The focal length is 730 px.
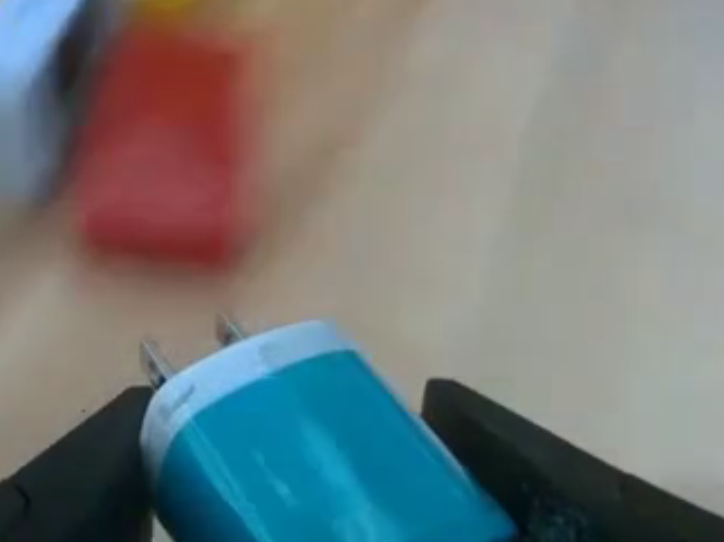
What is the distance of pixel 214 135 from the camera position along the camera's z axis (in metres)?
0.15

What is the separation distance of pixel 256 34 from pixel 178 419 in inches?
5.80

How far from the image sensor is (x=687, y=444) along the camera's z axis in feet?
0.54

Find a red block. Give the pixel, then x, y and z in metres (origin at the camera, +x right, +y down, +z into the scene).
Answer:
(166,144), at (-0.041, -0.027, 0.150)

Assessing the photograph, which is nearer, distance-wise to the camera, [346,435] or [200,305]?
[346,435]

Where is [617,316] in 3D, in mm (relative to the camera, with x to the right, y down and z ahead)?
(57, 11, 179)

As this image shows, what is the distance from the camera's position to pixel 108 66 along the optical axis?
6.19 inches

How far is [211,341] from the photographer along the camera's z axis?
5.76 inches

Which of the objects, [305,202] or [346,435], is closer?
[346,435]

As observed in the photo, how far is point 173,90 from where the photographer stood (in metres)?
0.16

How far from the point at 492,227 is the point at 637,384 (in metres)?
0.05

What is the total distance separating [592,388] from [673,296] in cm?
3.7

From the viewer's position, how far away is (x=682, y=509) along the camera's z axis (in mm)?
73

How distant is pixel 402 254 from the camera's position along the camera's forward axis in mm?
172

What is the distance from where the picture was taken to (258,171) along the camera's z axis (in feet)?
0.57

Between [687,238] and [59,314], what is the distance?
0.15 meters

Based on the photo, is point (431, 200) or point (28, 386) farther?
point (431, 200)

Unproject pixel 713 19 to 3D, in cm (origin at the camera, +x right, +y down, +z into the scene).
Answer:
(11.3, -8.3, 26.2)
